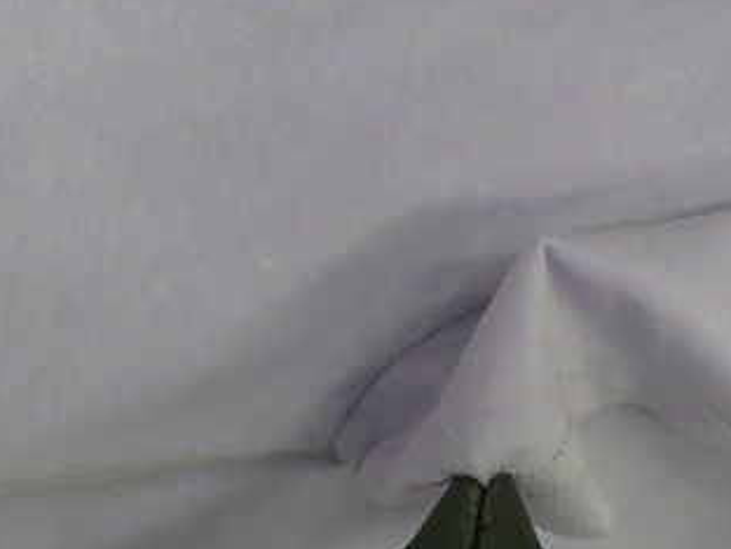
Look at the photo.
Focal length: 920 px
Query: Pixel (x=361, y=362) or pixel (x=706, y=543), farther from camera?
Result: The farther one is pixel (x=706, y=543).
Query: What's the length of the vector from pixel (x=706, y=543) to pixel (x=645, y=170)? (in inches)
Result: It's about 3.7 inches.
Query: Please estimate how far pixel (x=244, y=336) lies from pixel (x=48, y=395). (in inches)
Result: Somewhere around 1.4 inches.
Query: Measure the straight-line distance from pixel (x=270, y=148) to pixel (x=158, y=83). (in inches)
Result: I'd say 0.9 inches.
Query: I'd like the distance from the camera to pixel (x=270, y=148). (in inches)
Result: Pixel (x=270, y=148) sits about 7.1 inches away.
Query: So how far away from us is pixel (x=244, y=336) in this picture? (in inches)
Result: The camera is 7.0 inches from pixel (x=244, y=336).
